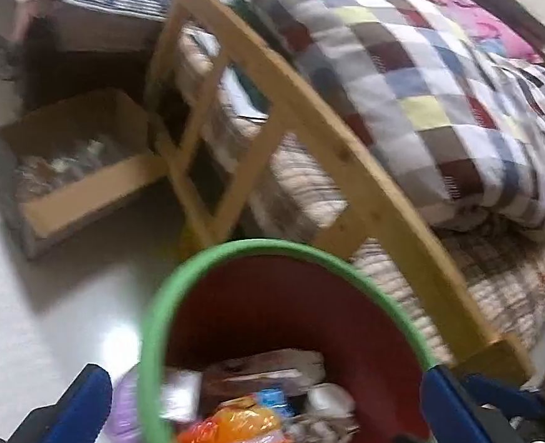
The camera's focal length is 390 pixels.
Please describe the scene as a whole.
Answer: A round, green-rimmed container with a dark red interior is in the foreground, holding wrappers and other small items, including something bright orange. Behind it, a wooden bed frame runs diagonally across the view, with plaid fabric on the bed. An open cardboard box lies on the pale floor to the left, and dark gripper fingers are visible at the lower edges.
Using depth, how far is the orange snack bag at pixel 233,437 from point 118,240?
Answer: Approx. 65 centimetres.
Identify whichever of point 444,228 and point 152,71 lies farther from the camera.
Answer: Point 152,71.
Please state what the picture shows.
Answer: The picture shows a round container with a green rim and a dark red interior holding assorted items, next to a wooden bed frame with checkered bedding.
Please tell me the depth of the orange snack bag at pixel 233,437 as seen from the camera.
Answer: Approx. 26 centimetres.
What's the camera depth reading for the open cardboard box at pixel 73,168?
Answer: Approx. 70 centimetres.
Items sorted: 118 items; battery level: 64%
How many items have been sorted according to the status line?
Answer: The status line reports that 118 items have been sorted.
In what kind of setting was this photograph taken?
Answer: It appears to be an indoor room, beside a wooden-framed bed with a pale, glossy floor.
